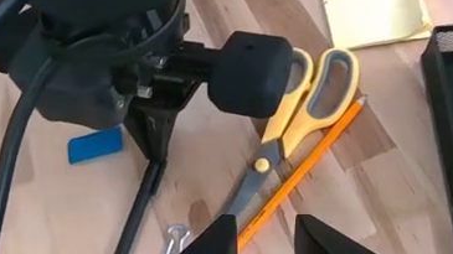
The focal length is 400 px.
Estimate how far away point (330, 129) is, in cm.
30.2
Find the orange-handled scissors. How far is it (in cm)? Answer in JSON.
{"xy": [323, 83], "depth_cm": 31.0}
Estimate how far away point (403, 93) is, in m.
0.306
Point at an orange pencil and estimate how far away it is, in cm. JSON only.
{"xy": [354, 109], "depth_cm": 30.2}
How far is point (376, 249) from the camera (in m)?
0.264
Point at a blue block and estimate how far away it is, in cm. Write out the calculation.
Pixel: (97, 145)
Edge pixels: (68, 152), (122, 137)
Size in the image = √((122 − 68)² + (152 − 137)²) = 56 px
True size ≈ 4.6 cm
Depth = focal length × true size / size in the image = 400 × 4.6 / 56 = 32.9 cm
